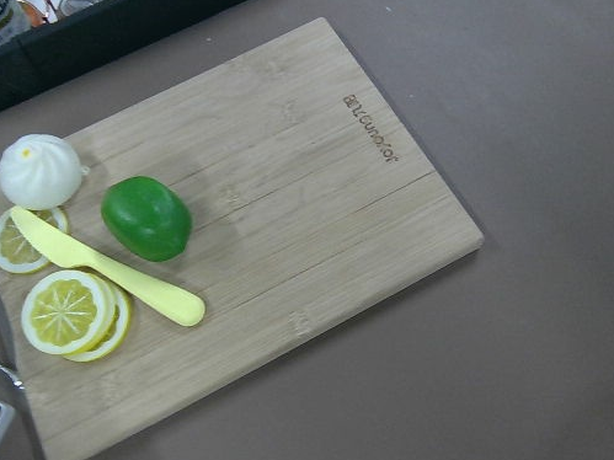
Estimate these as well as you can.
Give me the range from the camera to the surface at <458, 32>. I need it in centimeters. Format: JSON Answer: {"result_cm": 50}
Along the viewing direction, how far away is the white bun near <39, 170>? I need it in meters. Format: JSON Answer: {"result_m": 0.40}
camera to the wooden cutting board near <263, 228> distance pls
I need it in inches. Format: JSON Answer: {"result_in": 16}
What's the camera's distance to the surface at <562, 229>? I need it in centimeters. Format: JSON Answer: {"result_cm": 43}
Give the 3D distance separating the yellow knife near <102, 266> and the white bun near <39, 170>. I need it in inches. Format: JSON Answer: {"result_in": 3}
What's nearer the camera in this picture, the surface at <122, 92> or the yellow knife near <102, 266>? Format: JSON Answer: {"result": "yellow knife near <102, 266>"}
